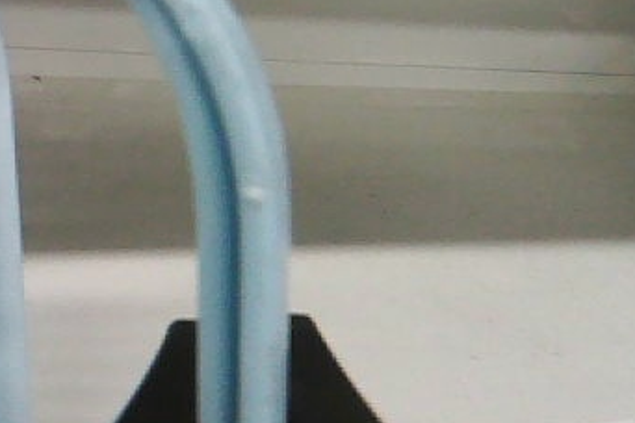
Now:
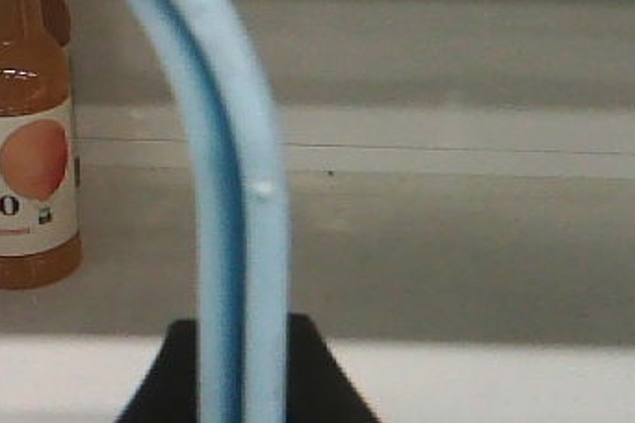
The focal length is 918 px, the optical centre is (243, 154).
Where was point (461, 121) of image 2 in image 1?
hidden
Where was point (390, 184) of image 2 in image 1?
[102, 91]
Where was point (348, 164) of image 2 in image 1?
[58, 70]
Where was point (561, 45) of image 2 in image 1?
out of view
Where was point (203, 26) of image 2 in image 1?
moved
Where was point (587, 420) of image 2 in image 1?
hidden
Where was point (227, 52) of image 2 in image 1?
moved
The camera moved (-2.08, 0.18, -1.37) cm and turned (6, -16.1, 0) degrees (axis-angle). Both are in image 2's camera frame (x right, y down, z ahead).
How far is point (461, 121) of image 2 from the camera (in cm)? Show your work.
In image 1: hidden, so can't triangulate
Estimated depth ≈ 64.7 cm
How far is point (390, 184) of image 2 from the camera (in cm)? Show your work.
In image 1: (102, 91)
Lens distortion: small
With the camera's turn undone = (102, 91) rotated by (-6, 16.1, 0) degrees = (362, 188)
Disparity in x = 362 - 390 = -28 px
Pixels from centre = 362 - 243 = 119 px
Depth = (focal length · move right - pixels from centre · move ahead) / disparity = (918 · (-2.08) - 119 · (-1.37)) / (-28) = (-1909.44 - (-163.03)) / (-28) = -1746.41 / (-28) = 62.4 cm
